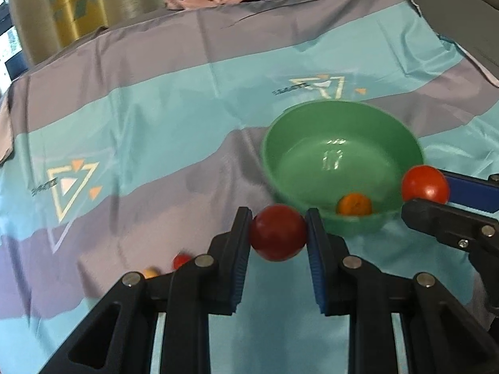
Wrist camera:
breadth of the dark red tomato at (x=278, y=233) (meters) = 0.027
the green bowl z distance from camera (meters) = 0.368
the bright red tomato at (x=425, y=183) depth value (meters) = 0.110
